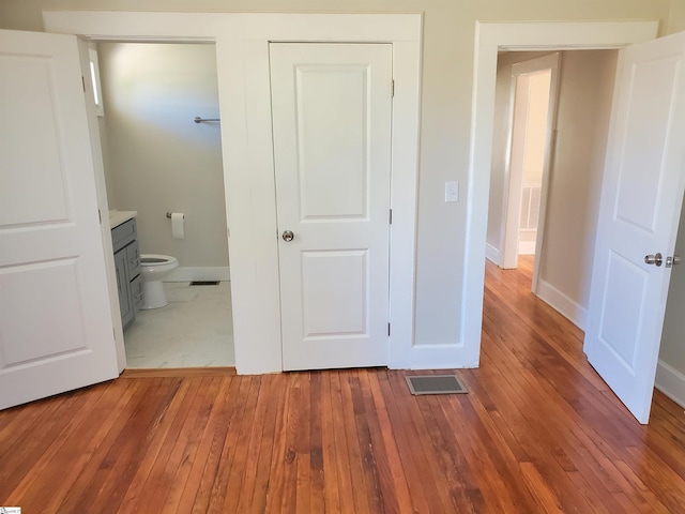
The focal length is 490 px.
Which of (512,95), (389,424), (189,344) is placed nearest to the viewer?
(389,424)

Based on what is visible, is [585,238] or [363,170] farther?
[585,238]

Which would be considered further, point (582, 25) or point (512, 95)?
point (512, 95)

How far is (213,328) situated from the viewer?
3.87 m

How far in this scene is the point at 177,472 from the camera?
7.29 ft

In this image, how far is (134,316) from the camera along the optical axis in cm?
395

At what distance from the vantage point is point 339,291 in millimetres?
3059

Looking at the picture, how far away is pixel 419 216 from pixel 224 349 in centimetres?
166

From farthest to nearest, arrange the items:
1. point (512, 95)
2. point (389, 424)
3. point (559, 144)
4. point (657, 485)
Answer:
point (512, 95), point (559, 144), point (389, 424), point (657, 485)

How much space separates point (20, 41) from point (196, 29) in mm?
853

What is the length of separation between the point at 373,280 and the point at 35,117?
6.70 ft

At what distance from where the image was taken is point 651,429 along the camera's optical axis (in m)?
2.51

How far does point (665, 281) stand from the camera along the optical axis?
236 centimetres

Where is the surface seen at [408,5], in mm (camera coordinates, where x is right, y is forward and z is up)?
(360, 2689, 1375)

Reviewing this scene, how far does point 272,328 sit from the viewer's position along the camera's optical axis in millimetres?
3059

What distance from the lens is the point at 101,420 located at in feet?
8.64

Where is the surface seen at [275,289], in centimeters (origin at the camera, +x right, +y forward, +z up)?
(-41, 300, -20)

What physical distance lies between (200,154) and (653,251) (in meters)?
3.95

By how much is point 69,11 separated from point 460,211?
95.0 inches

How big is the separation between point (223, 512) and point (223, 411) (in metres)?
0.78

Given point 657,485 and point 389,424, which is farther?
point 389,424

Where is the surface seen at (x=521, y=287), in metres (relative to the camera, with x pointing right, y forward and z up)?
(1.77, 4.86, -0.30)

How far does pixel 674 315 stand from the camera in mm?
2863
